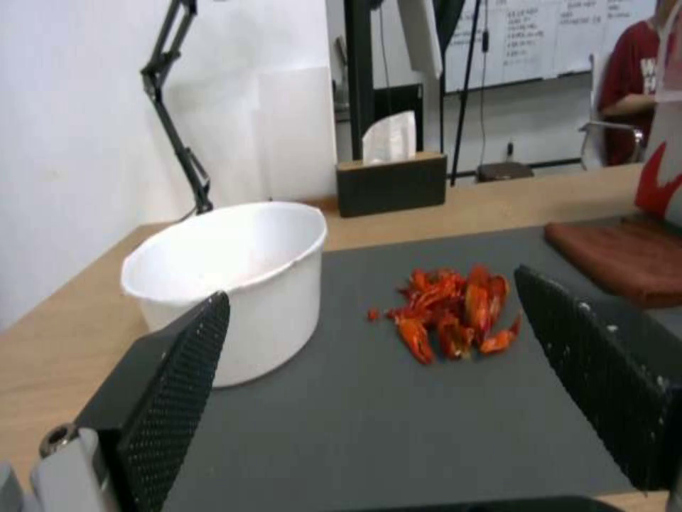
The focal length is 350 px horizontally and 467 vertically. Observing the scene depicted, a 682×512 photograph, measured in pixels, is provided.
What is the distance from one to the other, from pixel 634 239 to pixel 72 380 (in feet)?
2.389

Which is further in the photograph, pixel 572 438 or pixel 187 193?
pixel 187 193

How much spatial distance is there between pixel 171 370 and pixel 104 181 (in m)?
0.900

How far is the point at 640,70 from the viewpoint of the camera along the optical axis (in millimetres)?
1622

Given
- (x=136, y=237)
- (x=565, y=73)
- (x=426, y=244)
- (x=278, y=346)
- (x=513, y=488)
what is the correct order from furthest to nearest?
(x=565, y=73)
(x=136, y=237)
(x=426, y=244)
(x=278, y=346)
(x=513, y=488)

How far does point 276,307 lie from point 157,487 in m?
0.265

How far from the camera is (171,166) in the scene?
2.638ft

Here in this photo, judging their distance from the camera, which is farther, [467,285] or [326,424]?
[467,285]

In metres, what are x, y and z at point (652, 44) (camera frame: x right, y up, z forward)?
(1.479, 0.770, 1.618)

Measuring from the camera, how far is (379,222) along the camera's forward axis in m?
0.680

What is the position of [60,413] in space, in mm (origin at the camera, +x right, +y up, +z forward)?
(-258, -105, 321)

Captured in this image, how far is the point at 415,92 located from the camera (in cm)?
250.6

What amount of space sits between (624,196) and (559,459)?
0.619m

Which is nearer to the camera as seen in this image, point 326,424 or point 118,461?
point 118,461

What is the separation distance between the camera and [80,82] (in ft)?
2.403

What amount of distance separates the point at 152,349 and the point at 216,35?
2.499 ft

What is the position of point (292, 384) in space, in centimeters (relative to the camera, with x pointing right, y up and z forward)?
(-4.6, -9.0, 33.9)

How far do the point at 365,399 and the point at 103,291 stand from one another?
0.407 m

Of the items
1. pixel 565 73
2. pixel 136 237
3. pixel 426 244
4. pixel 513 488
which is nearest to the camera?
pixel 513 488

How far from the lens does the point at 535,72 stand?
244.4 cm

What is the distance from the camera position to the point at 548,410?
305 mm

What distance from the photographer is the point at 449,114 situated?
264.2 cm

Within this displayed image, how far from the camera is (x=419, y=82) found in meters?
2.485
